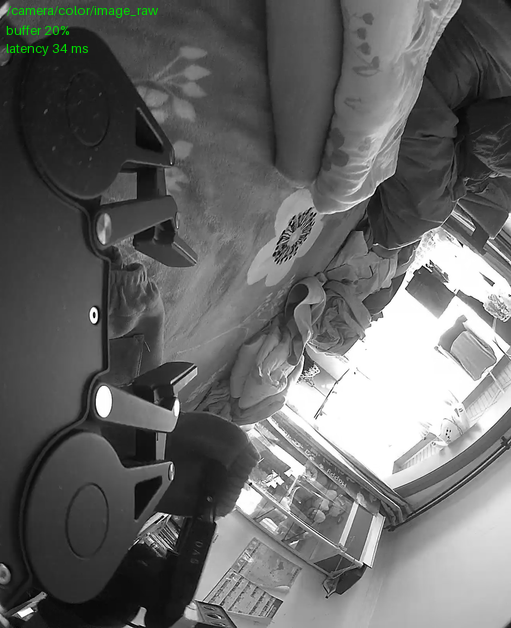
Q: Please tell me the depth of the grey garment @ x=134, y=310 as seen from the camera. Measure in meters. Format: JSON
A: {"answer_m": 0.23}
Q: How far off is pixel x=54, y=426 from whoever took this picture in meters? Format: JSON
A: {"answer_m": 0.04}
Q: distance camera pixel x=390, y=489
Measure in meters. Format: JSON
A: {"answer_m": 2.13}
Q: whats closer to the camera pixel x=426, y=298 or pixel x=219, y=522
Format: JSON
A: {"answer": "pixel x=219, y=522"}
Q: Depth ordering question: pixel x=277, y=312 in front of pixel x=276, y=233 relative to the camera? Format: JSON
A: {"answer": false}
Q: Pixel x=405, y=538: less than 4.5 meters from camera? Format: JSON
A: {"answer": true}
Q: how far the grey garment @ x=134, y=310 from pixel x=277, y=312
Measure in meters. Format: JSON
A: {"answer_m": 0.54}
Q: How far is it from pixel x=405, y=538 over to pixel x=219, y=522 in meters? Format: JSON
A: {"answer_m": 1.73}
